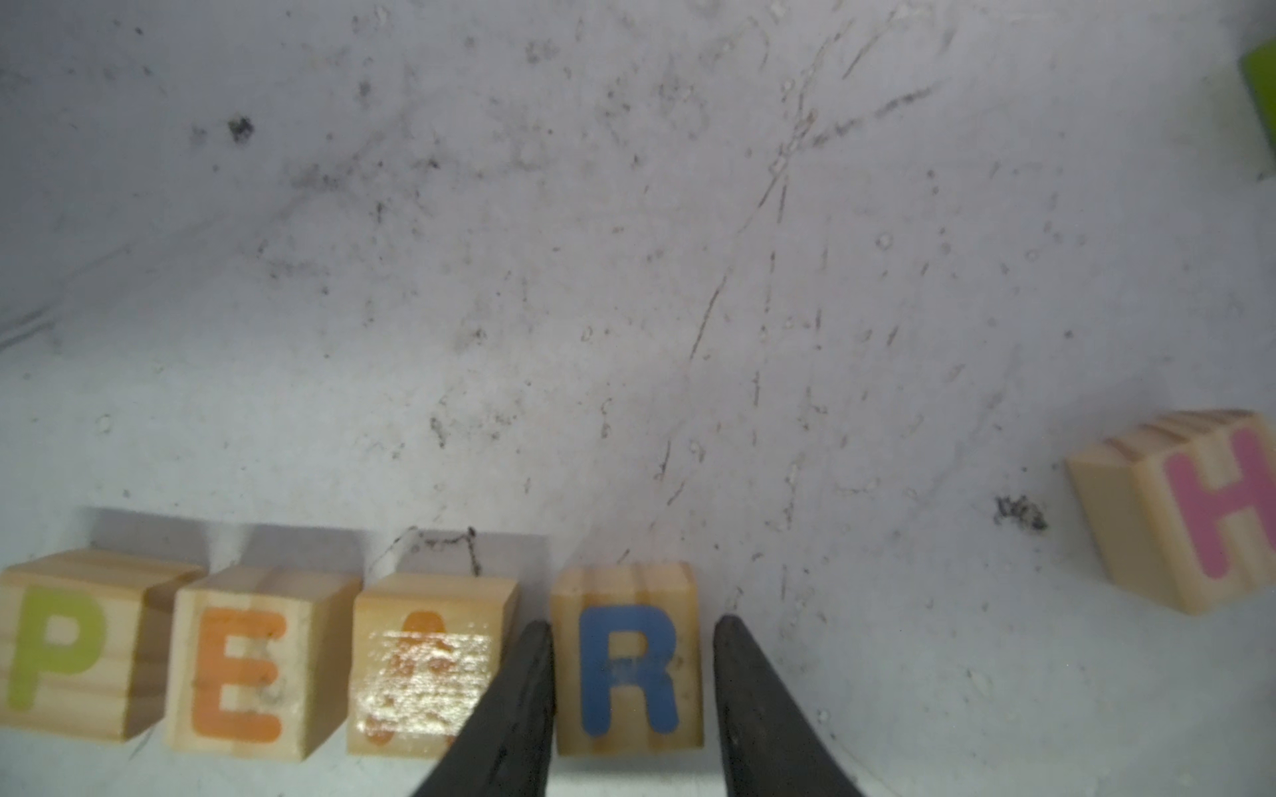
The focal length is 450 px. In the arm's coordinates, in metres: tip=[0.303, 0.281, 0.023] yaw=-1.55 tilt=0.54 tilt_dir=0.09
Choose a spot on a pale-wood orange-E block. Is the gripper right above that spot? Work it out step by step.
Pale-wood orange-E block: at (259, 662)
Going straight down, the gripper lands at: (632, 645)
Offset right in the image: about -0.074 m
Offset up in the image: about 0.000 m
Image right, in the arm's axes = (cos(yaw), sin(yaw)) = (cos(-1.55), sin(-1.55)) = (0.021, -1.000)
Image up, in the arm's axes = (-sin(yaw), cos(yaw)) = (1.000, 0.021)
Move = offset right * image right + offset up * image up = -0.074 * (0.021, -1.000) + 0.000 * (1.000, 0.021) = (-0.002, 0.074) m
Goal = tip + move = (0.303, 0.281) + (-0.002, 0.074) = (0.301, 0.355) m
Distance to move = sqrt((-0.002)^2 + 0.074^2) = 0.074 m
Lined up (within 0.02 m)? 0.074 >= 0.02, so no
